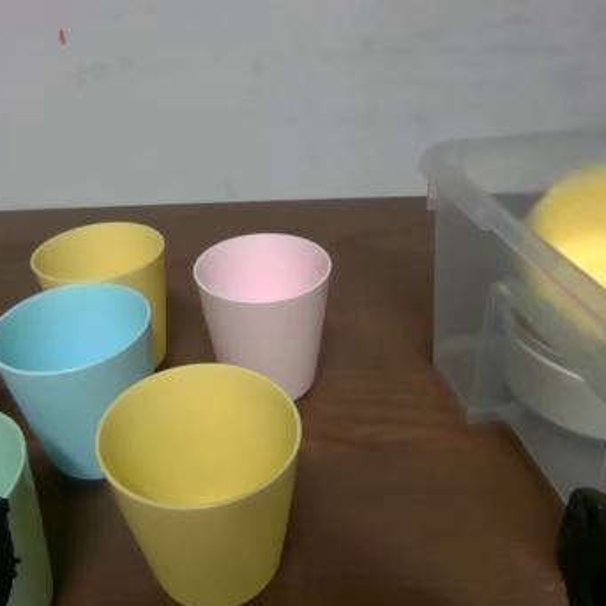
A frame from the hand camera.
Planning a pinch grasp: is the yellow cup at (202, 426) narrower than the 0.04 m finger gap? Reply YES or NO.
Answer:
NO
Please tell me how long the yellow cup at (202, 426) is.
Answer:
0.097 m
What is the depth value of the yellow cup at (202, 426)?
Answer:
0.253 m
